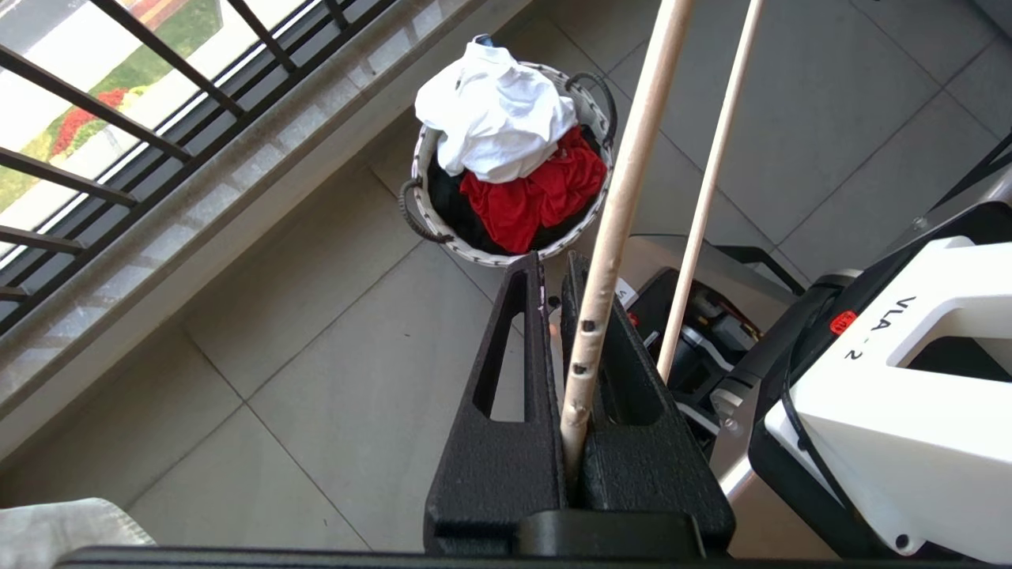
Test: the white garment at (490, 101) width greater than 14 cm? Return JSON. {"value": true}
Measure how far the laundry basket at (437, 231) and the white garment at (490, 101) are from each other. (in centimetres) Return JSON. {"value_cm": 24}
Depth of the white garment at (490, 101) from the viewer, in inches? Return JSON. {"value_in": 33}
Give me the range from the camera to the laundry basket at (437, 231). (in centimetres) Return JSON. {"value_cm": 93}
